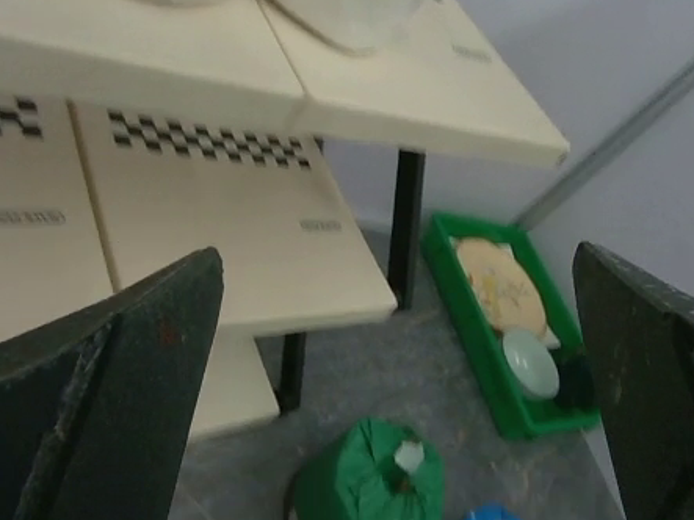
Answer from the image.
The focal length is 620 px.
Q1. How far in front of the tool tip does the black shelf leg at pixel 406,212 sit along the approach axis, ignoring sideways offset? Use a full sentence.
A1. Projected onto the approach axis, the distance from the fingertips to the black shelf leg at pixel 406,212 comes to 24.7 cm.

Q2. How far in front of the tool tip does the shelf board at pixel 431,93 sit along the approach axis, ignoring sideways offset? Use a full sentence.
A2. Projected onto the approach axis, the distance from the fingertips to the shelf board at pixel 431,93 comes to 18.3 cm.

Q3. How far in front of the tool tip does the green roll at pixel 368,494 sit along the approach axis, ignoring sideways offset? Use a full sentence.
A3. Projected onto the approach axis, the distance from the fingertips to the green roll at pixel 368,494 comes to 4.7 cm.

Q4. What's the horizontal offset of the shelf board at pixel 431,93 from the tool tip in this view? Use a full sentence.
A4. To be in line with the shelf board at pixel 431,93, the fingertips should slide 1.8 cm to the right.

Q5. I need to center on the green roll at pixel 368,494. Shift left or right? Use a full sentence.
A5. To bring the tool in line with the green roll at pixel 368,494, nudge it left.

